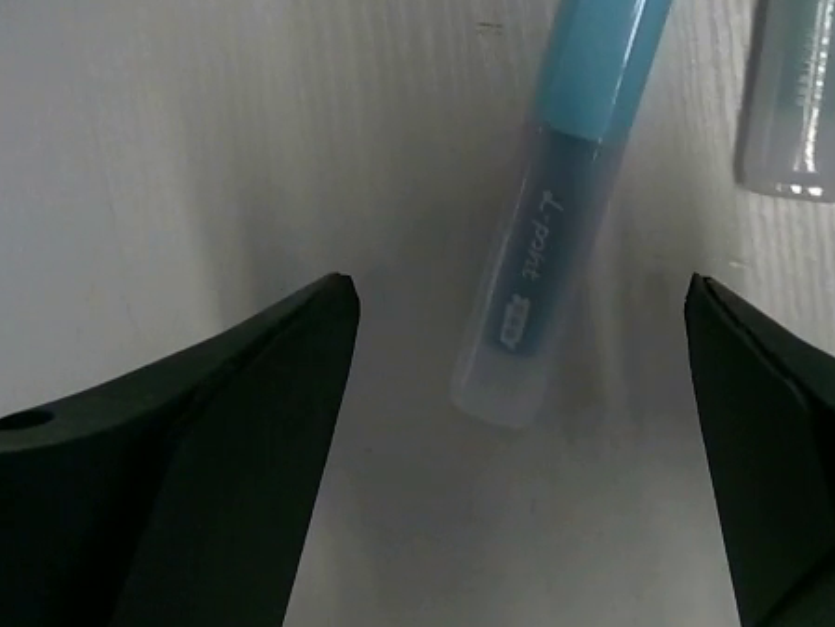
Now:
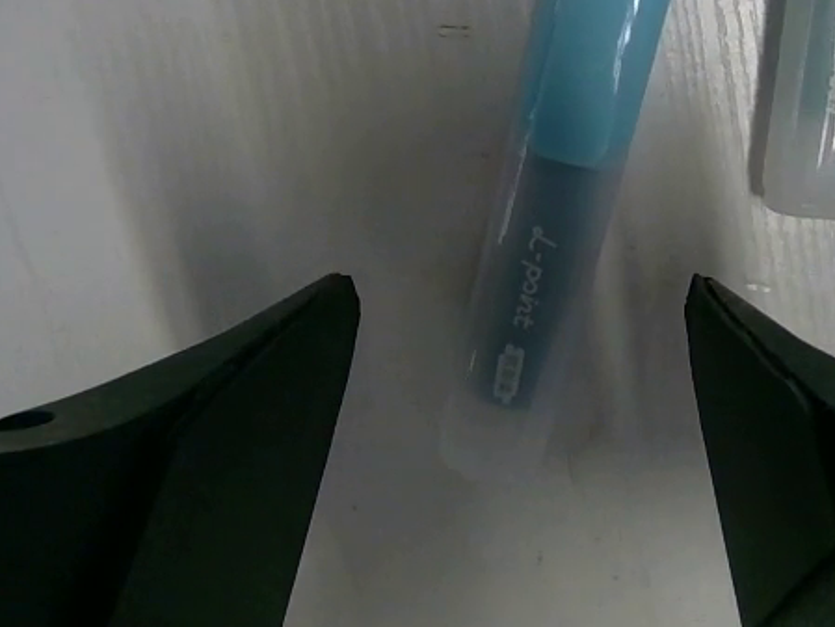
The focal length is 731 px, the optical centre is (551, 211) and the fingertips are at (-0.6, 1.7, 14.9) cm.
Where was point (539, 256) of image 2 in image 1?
[547, 218]
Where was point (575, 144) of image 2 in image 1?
[584, 119]
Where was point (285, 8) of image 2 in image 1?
[350, 4]
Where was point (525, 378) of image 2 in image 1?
[529, 326]
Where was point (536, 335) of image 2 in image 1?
[541, 289]
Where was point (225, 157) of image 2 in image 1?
[288, 143]
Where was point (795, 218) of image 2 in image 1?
[771, 199]
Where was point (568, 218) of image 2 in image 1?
[574, 186]
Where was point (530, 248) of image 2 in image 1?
[540, 210]
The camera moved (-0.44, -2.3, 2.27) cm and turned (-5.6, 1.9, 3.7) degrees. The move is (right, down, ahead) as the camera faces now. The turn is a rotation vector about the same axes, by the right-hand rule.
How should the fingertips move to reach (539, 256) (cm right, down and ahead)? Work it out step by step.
In image 1: (547, 218)
Lens distortion: small
Corrected for the turn = (547, 218) rotated by (5.6, -1.9, -3.7) degrees = (521, 147)
Disparity in y = 147 − 256 = -109 px
Pixels from centre = 147 − 211 = -64 px
Depth = (focal length × move down − pixels from centre × move ahead) / disparity = (731 × (-2.3) − (-64) × 2.27) / (-109) = (-1681.3 − (-145.28)) / (-109) = -1536.02 / (-109) = 14.1 cm
Right of the camera = (x − centre x) × depth / focal length = (539 − 551) × 14.1 / 731 = -0.2 cm
Down from the camera = (y − centre y) × depth / focal length = (256 − 211) × 14.1 / 731 = 0.9 cm
Offset = (right, down, depth) − fingertips = (-0.2, 0.9, 14.1) − (-0.6, 1.7, 14.9) = (0.4, -0.8, -0.8) cm
Between the fingers? maybe
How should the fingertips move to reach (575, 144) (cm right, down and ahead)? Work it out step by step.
In image 1: (584, 119)
Lens distortion: small
Corrected for the turn = (584, 119) rotated by (5.6, -1.9, -3.7) degrees = (552, 44)
Disparity in y = 44 − 144 = -100 px
Pixels from centre = 44 − 211 = -167 px
Depth = (focal length × move down − pixels from centre × move ahead) / disparity = (731 × (-2.3) − (-167) × 2.27) / (-100) = (-1681.3 − (-379.09)) / (-100) = -1302.21 / (-100) = 13.0 cm
Right of the camera = (x − centre x) × depth / focal length = (575 − 551) × 13.0 / 731 = 0.4 cm
Down from the camera = (y − centre y) × depth / focal length = (144 − 211) × 13.0 / 731 = -1.2 cm
Offset = (right, down, depth) − fingertips = (0.4, -1.2, 13.0) − (-0.6, 1.7, 14.9) = (1.0, -2.9, -1.9) cm
Between the fingers? no
